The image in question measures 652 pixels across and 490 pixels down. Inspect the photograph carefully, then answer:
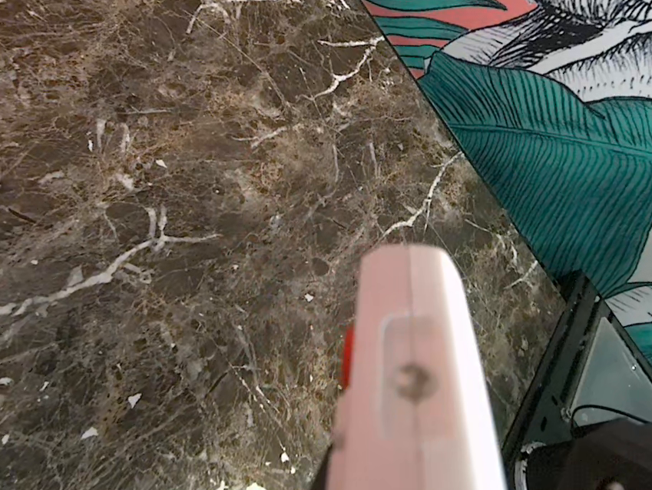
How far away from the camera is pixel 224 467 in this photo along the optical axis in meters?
0.383

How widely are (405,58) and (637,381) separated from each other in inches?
21.15

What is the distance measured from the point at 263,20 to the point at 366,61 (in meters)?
0.138

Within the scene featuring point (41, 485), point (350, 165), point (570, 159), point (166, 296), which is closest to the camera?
point (41, 485)

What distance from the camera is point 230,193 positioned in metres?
0.455

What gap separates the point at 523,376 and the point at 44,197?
1.568 feet

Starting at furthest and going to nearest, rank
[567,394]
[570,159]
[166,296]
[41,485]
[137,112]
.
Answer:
[570,159], [567,394], [137,112], [166,296], [41,485]

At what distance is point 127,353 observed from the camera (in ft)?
1.228

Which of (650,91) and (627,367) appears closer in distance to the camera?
(650,91)

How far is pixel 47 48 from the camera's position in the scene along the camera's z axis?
0.414 meters

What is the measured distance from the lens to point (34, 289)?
1.179 ft

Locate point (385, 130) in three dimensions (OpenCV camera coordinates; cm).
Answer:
(7.0, -12.7, 59.0)

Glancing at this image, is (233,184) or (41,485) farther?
(233,184)

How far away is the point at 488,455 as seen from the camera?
0.218ft

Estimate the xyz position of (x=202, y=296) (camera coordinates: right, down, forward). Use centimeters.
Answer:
(-8.9, 3.3, 41.3)

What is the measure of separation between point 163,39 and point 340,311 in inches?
10.91

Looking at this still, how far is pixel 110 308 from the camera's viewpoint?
1.241 feet

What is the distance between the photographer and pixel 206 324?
0.407 m

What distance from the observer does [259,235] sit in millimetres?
457

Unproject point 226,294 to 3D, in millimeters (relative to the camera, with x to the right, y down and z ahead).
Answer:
(-73, 32, 423)

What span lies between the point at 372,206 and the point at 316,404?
19.4cm

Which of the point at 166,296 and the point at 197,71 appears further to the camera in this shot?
the point at 197,71

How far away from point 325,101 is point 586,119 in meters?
0.337
